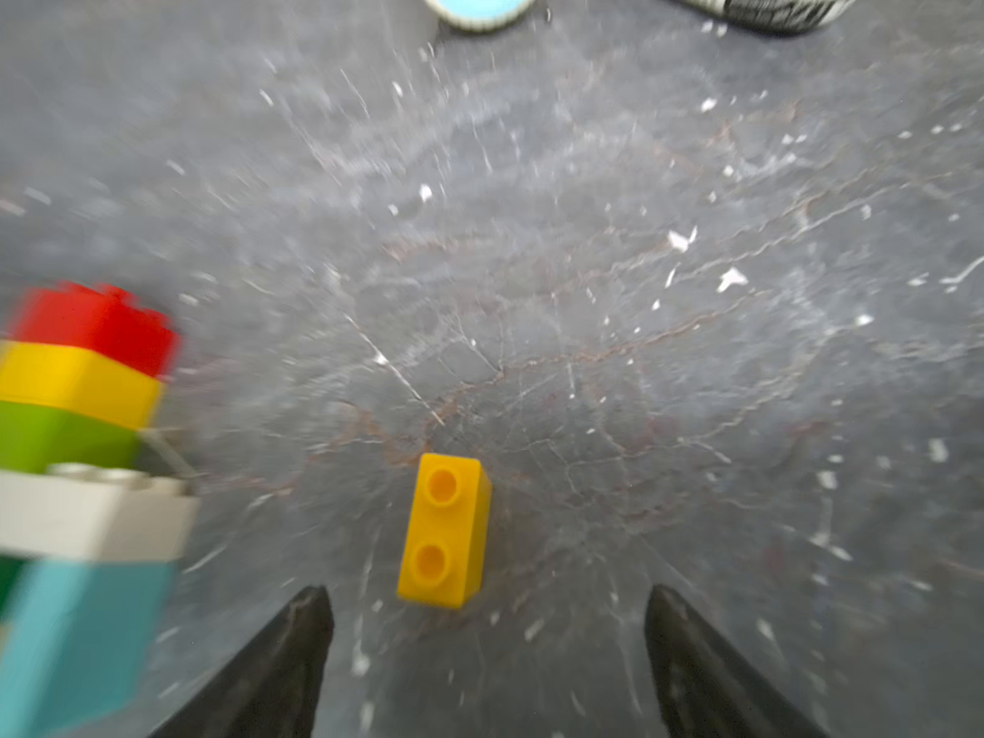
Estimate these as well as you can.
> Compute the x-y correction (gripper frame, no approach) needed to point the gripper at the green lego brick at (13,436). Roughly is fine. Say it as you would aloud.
left: fourteen centimetres and up: two centimetres
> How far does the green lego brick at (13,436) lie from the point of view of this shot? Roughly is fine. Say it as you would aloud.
twelve centimetres
